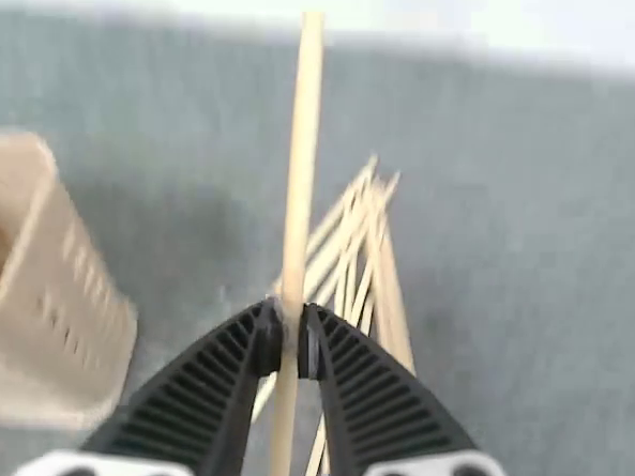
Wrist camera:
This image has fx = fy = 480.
pixel (66, 242) camera range = 21.9 centimetres
point-to-point distance pixel (339, 102)–pixel (66, 242) = 28.0 centimetres
pixel (120, 382) depth (from camera) = 29.2 centimetres
depth of pixel (27, 404) = 25.6 centimetres
pixel (339, 102) range from camera = 43.2 centimetres
